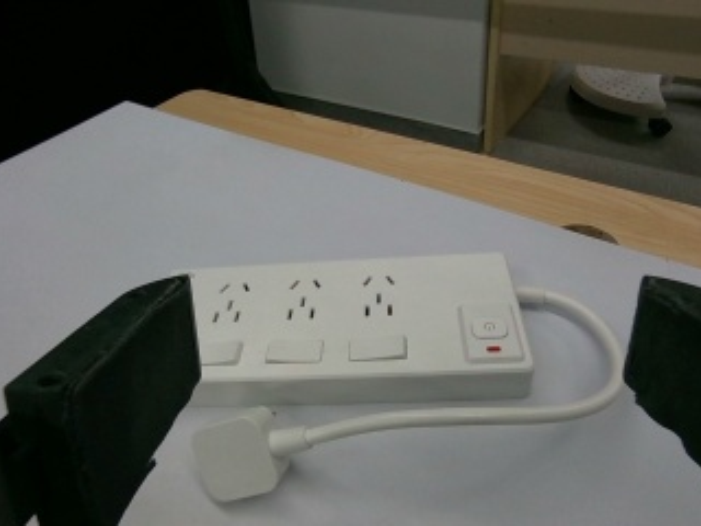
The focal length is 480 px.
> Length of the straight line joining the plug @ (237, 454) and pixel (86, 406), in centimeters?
~16.4 centimeters.
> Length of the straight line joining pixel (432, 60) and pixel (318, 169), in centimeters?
~116.1 centimeters.
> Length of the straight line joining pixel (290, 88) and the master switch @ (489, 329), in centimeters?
~170.6 centimeters.
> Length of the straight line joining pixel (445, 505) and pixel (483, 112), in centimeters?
~140.7 centimeters.
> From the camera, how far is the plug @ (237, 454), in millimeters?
~211 millimeters.
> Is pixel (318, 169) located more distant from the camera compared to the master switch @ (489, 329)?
Yes.
